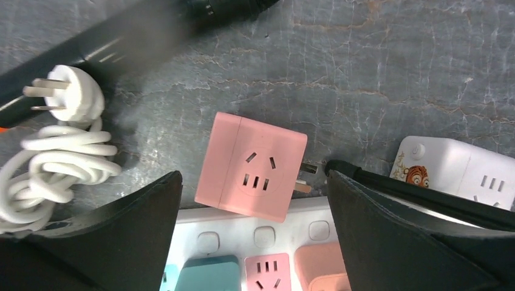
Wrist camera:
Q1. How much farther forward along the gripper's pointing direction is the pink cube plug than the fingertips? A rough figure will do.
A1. 1cm

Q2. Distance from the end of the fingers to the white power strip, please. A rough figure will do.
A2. 7cm

